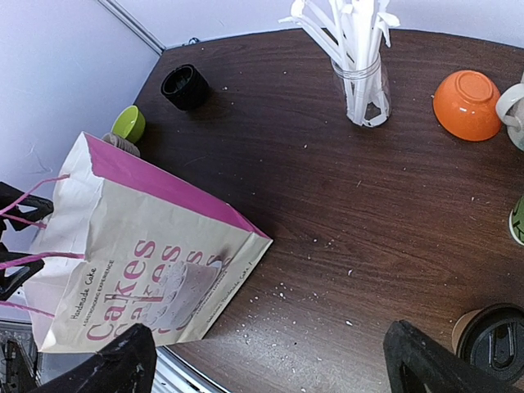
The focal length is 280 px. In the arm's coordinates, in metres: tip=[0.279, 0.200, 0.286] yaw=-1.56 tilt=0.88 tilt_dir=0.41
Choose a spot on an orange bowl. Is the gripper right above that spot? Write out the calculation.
Orange bowl: at (467, 96)
Where the gripper would land: (360, 307)
Error right in the image ≈ 0.196 m
Error up in the image ≈ 0.243 m
Image right, in the arm's axes = (cos(yaw), sin(yaw)) = (cos(-1.56), sin(-1.56)) = (0.011, -1.000)
Image up, in the arm's axes = (-sin(yaw), cos(yaw)) = (1.000, 0.011)
Move = error right × image right + error up × image up = 0.196 × (0.011, -1.000) + 0.243 × (1.000, 0.011) = (0.245, -0.193) m
Goal = tip + move = (0.279, 0.200) + (0.245, -0.193) = (0.524, 0.007) m
Length of the move = √(0.245² + (-0.193)²) = 0.312 m
Lined up (within 0.02 m)? 0.312 ≥ 0.02, so no
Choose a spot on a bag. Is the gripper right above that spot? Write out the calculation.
Bag: at (169, 251)
Where the gripper would land: (360, 307)
Error right in the image ≈ -0.146 m
Error up in the image ≈ 0.061 m
Image right, in the arm's axes = (cos(yaw), sin(yaw)) = (cos(-1.56), sin(-1.56)) = (0.011, -1.000)
Image up, in the arm's axes = (-sin(yaw), cos(yaw)) = (1.000, 0.011)
Move = error right × image right + error up × image up = -0.146 × (0.011, -1.000) + 0.061 × (1.000, 0.011) = (0.059, 0.147) m
Goal = tip + move = (0.279, 0.200) + (0.059, 0.147) = (0.338, 0.347) m
Length of the move = √(0.059² + 0.147²) = 0.158 m
Lined up (within 0.02 m)? 0.158 ≥ 0.02, so no
